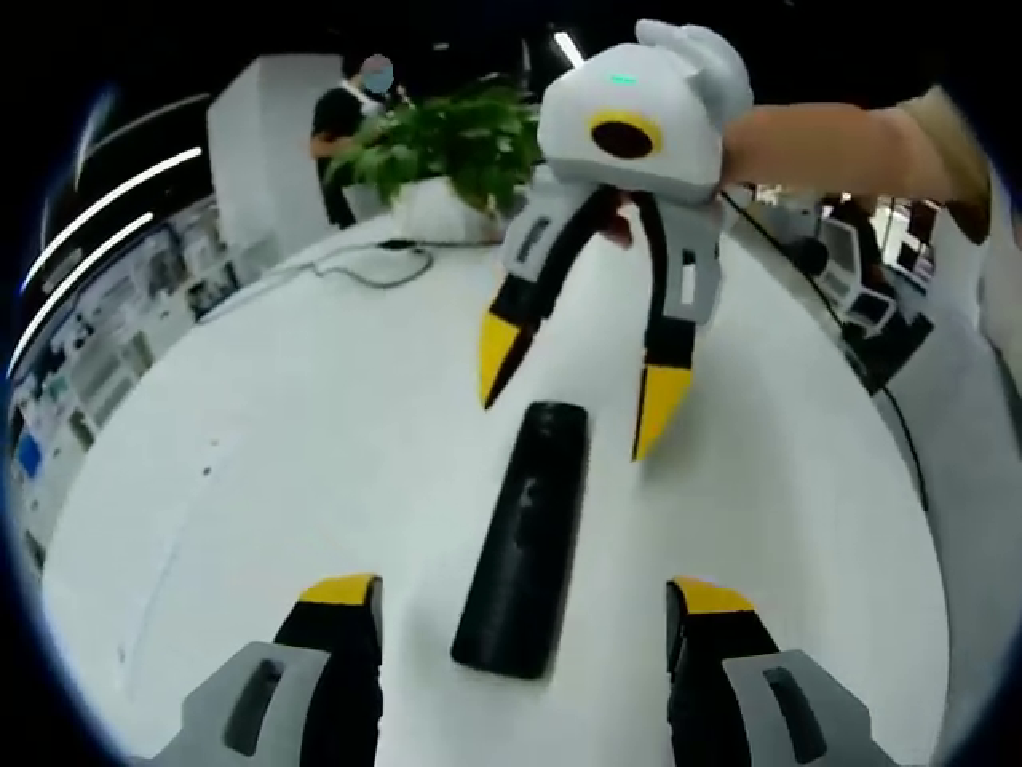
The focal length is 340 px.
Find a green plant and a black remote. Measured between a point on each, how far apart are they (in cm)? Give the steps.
Green plant: at (473, 136), depth ≈ 35.6 cm
Black remote: at (508, 623), depth ≈ 11.8 cm
Offset across the image ≈ 48.2 cm
Depth offset = 35.6 − 11.8 = 23.8 cm
Distance = √(offset across the image² + depth offset²) = √(48.2² + 23.8²) = 53.8 cm
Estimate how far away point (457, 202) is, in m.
0.468
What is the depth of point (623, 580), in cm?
13.9
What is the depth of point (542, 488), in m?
0.165
